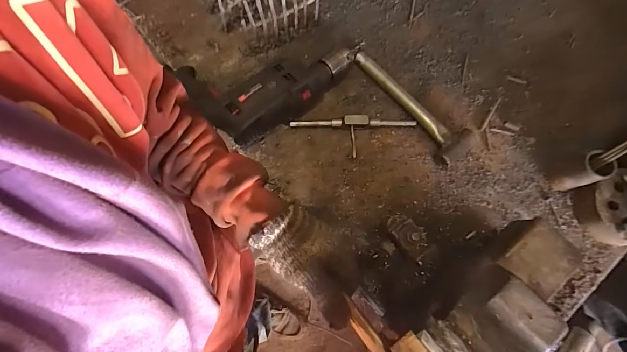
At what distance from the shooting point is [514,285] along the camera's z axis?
0.966 ft

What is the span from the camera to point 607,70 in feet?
1.824

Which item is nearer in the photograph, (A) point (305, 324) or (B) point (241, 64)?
(B) point (241, 64)

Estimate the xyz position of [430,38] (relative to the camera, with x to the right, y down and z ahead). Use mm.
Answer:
(213, -250, 575)

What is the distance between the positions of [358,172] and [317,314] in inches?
35.76

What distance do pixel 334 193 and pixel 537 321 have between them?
0.297 m

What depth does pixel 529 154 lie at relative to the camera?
51.8 cm

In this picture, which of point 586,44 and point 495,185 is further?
point 586,44

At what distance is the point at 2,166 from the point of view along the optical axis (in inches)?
4.93

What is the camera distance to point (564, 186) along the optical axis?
47.3cm

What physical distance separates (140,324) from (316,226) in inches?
7.84

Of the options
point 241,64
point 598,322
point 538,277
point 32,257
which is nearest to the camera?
point 32,257

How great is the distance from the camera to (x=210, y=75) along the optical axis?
0.540 metres

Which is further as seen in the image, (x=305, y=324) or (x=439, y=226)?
(x=305, y=324)

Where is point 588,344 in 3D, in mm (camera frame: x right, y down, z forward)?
(920, 563, 1059)

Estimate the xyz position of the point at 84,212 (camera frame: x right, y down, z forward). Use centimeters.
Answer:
(-11.2, 1.8, 15.4)

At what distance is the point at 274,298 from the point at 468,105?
3.292 feet

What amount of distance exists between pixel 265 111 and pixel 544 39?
519 mm

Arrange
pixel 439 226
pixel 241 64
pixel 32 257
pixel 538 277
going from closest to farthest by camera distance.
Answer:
pixel 32 257 < pixel 538 277 < pixel 439 226 < pixel 241 64

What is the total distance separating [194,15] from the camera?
569mm

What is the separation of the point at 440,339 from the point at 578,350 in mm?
1205

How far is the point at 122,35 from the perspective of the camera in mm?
288

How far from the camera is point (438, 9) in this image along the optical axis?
58.8 cm
